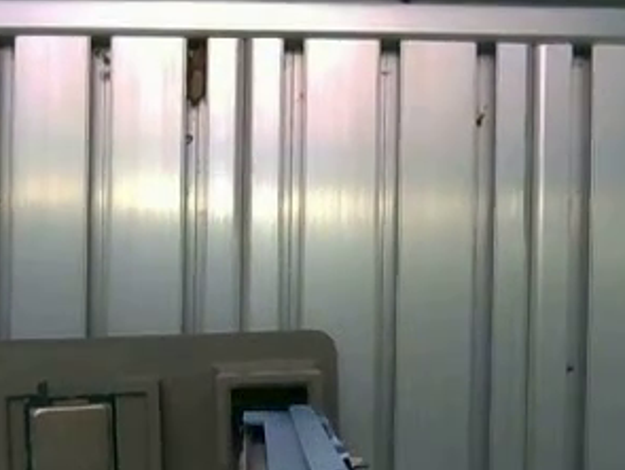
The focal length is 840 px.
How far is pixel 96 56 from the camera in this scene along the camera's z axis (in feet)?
1.171

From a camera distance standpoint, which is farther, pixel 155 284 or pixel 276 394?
pixel 155 284

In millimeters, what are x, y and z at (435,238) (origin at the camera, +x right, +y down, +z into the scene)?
(51, 2, 355)

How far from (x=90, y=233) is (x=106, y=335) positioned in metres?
0.043

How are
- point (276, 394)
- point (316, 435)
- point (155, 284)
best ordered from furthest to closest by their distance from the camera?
point (155, 284) → point (276, 394) → point (316, 435)

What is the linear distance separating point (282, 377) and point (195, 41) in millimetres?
147

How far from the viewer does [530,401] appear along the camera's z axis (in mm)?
354

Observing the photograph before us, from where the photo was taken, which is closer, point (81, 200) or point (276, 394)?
point (276, 394)

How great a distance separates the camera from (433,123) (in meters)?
0.360

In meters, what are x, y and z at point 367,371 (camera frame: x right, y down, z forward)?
(0.023, 0.057, 0.348)

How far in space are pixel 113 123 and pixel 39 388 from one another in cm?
11.3

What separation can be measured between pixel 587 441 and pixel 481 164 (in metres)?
0.124

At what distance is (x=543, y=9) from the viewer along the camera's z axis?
1.200 ft

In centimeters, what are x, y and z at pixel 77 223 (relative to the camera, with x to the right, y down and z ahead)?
(-9.7, -0.5, 34.5)

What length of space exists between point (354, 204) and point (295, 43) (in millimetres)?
72

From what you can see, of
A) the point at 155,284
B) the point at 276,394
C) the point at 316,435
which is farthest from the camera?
the point at 155,284

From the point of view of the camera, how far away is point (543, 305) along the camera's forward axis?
35.6 centimetres

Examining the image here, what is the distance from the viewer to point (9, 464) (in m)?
0.317

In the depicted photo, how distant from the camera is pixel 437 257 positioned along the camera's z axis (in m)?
0.355

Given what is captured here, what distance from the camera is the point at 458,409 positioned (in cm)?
34.9

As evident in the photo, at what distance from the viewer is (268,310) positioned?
347 mm

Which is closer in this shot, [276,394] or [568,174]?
[276,394]

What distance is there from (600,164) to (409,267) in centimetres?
9.1
